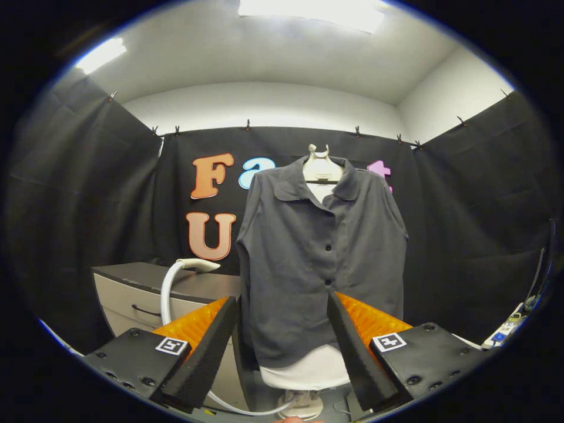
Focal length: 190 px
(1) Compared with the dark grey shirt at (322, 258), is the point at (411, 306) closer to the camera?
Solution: No
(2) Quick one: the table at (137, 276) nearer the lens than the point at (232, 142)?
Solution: Yes
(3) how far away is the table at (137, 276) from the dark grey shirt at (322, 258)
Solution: 23.1 inches
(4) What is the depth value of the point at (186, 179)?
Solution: 44.7 inches
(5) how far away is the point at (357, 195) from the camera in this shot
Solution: 19.7 inches
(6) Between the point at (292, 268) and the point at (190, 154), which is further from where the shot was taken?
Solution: The point at (190, 154)
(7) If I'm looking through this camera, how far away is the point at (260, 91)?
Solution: 76.1 inches
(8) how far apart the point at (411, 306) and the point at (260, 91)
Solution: 112.6 inches
